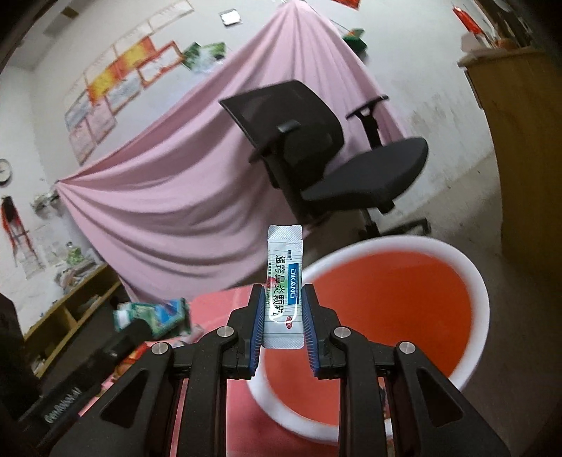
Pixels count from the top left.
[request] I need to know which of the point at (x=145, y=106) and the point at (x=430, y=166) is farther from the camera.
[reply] the point at (x=430, y=166)
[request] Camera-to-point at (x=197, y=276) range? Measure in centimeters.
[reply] 107.9 centimeters
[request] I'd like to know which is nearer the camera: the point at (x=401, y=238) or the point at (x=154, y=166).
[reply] the point at (x=401, y=238)
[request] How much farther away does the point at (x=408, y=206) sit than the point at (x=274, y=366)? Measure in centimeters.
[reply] 93.8 centimeters
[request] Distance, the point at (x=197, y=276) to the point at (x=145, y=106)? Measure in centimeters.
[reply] 100.3 centimeters
